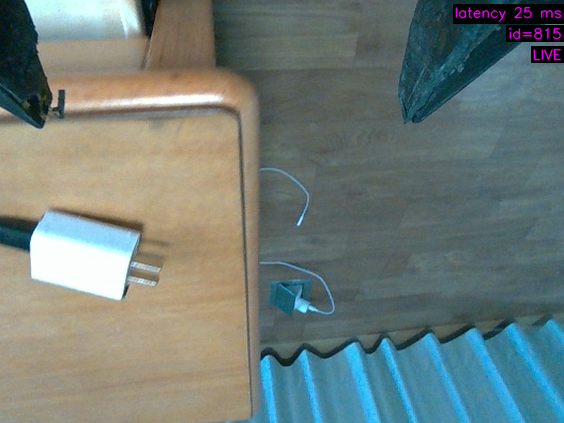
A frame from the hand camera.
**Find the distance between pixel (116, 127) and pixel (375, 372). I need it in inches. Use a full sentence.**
Going straight from pixel (116, 127) to pixel (375, 372) covers 58.4 inches.

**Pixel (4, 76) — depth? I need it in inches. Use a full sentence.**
In camera coordinates, pixel (4, 76) has a depth of 3.2 inches.

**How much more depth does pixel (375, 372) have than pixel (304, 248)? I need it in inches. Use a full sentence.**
From the viewpoint, pixel (375, 372) is farther than pixel (304, 248) by approximately 14.4 inches.

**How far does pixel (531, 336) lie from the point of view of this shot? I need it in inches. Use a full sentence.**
Pixel (531, 336) has a depth from the camera of 63.5 inches.

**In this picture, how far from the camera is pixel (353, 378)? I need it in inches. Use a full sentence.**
The distance from the camera to pixel (353, 378) comes out to 58.0 inches.

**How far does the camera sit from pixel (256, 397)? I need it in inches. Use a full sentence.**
Seen from the camera, pixel (256, 397) lies at a depth of 18.0 inches.

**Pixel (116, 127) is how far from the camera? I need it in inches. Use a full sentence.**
The image puts pixel (116, 127) at a depth of 7.4 inches.

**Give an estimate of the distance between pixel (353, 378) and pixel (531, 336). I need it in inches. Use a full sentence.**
As the crow flies, pixel (353, 378) to pixel (531, 336) is 27.7 inches.

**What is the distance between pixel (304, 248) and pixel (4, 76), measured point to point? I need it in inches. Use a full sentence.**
The direct distance between pixel (304, 248) and pixel (4, 76) works out to 41.6 inches.

